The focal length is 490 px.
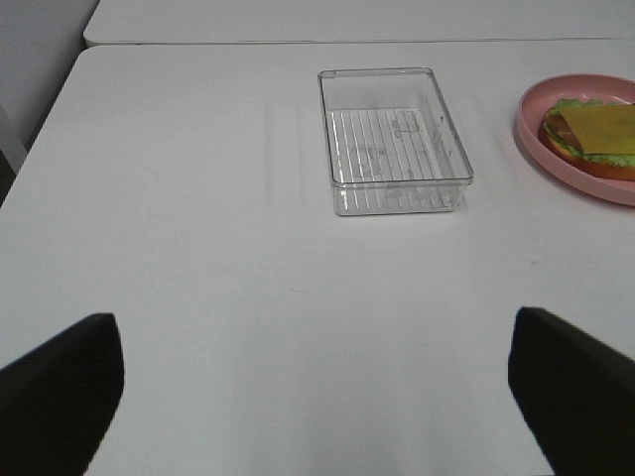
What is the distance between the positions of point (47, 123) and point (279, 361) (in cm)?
40.3

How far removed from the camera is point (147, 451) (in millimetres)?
332

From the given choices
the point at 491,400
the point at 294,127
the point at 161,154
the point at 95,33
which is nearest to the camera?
the point at 491,400

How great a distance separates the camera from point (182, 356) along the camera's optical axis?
379mm

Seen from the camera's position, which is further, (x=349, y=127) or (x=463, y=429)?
(x=349, y=127)

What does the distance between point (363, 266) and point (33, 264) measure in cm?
29.1

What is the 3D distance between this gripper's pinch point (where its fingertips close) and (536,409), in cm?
5.2

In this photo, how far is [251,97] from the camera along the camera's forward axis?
1.998 ft

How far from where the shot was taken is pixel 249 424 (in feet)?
1.130

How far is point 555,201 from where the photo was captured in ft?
1.634

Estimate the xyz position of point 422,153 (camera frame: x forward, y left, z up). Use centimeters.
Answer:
(54.5, -11.8, 7.0)

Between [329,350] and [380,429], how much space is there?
6.8 cm

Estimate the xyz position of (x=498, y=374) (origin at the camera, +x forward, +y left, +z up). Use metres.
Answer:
(0.373, -0.138, -0.119)

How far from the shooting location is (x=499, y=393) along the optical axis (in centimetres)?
36.3

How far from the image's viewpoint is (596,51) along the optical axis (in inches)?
27.23

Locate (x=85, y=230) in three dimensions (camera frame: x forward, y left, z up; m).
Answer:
(0.462, 0.215, -0.013)

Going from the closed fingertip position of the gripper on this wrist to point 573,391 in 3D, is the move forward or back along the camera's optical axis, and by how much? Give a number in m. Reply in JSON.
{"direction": "back", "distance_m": 0.025}

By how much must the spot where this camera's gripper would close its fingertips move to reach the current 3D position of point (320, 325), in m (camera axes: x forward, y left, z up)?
(0.278, -0.004, -0.057)

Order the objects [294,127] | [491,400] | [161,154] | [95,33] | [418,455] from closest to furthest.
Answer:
[418,455] → [491,400] → [161,154] → [294,127] → [95,33]

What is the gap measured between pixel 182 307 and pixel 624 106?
0.520m

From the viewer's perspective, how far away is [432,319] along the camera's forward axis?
0.404 meters

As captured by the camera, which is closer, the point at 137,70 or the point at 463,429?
the point at 463,429

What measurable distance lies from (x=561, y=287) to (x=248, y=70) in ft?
1.478

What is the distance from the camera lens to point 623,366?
0.089 metres

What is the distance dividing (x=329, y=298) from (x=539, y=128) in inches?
13.06

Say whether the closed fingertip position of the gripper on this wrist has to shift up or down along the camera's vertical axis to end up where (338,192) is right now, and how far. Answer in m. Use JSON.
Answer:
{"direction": "up", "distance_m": 0.054}

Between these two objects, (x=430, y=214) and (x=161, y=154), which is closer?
(x=430, y=214)
